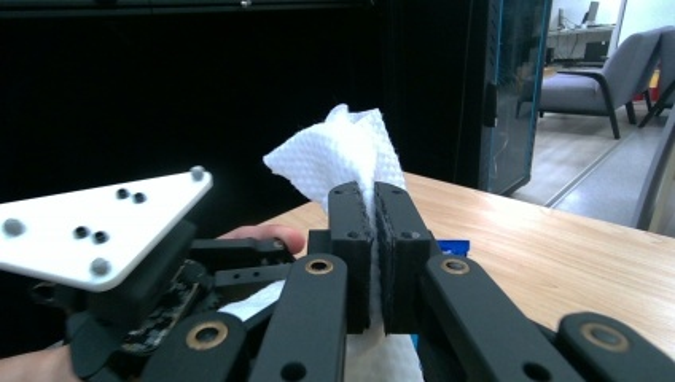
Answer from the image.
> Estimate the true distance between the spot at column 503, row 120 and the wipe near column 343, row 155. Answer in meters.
I get 1.729 m.
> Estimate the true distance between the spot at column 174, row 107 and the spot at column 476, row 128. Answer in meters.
I get 1.155 m.
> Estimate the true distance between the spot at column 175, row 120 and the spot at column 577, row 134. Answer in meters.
I get 3.045 m.
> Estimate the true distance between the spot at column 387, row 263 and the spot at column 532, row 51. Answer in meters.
I get 1.920 m.
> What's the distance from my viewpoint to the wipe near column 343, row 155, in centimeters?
Roughly 11.9 cm from the viewpoint.
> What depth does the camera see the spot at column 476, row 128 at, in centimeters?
Roughly 145.4 cm from the viewpoint.
